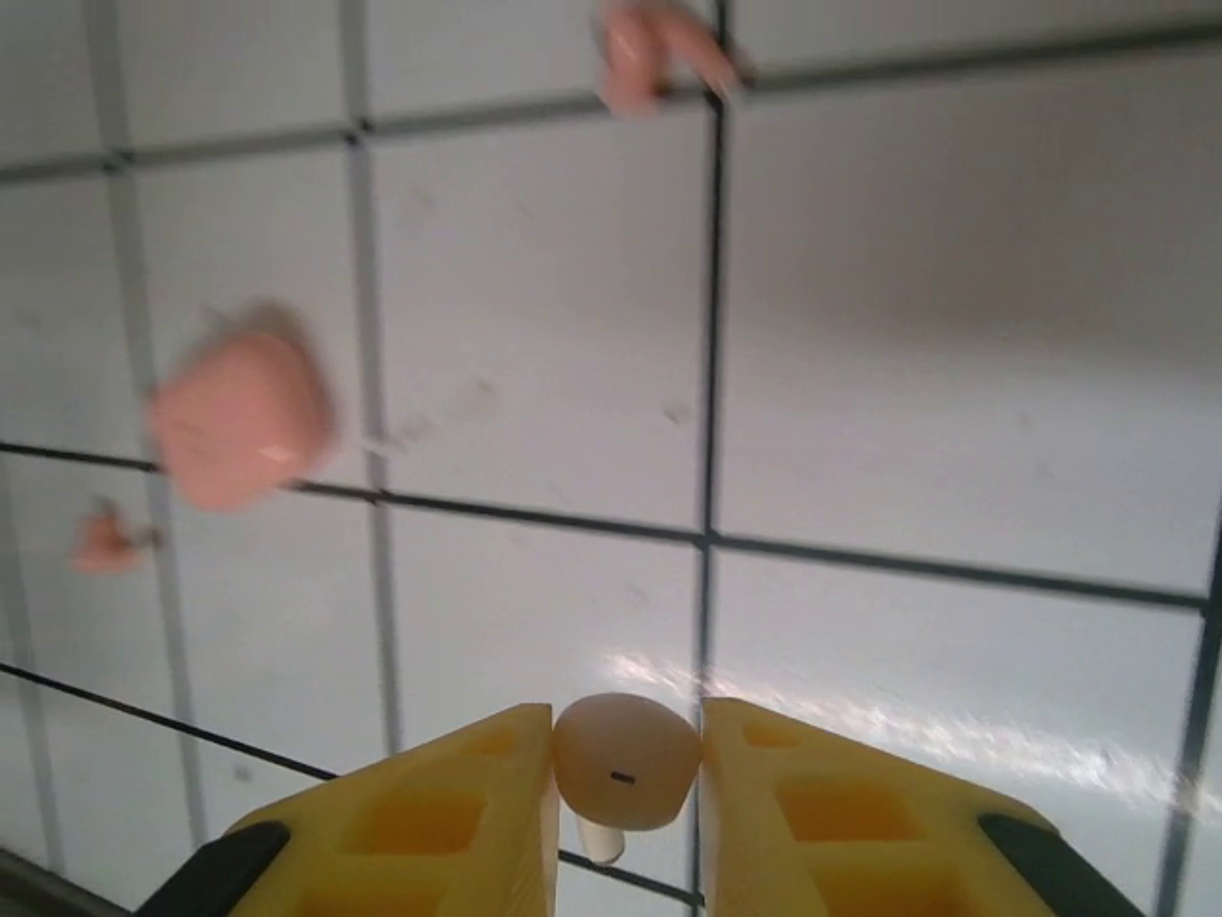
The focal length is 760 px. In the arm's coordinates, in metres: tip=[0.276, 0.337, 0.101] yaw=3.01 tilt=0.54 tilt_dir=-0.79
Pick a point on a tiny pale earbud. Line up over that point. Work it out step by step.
Tiny pale earbud: at (621, 755)
Going straight down, the gripper lands at: (627, 745)
Gap right in the picture ≈ 0.004 m
Gap up in the picture ≈ 0.003 m
Picture right, in the arm's axes = (cos(yaw), sin(yaw)) = (cos(3.01), sin(3.01)) = (-0.991, 0.131)
Picture up, in the arm's axes = (-sin(yaw), cos(yaw)) = (-0.131, -0.991)
Move = gap right · picture right + gap up · picture up = 0.004 · (-0.991, 0.131) + 0.003 · (-0.131, -0.991) = (-0.004, -0.002) m
Goal = tip + move = (0.276, 0.337) + (-0.004, -0.002) = (0.272, 0.335) m
Length of the move = √((-0.004)² + (-0.002)²) = 0.004 m
Lined up before the move (within 0.02 m)? 0.004 < 0.02, so yes
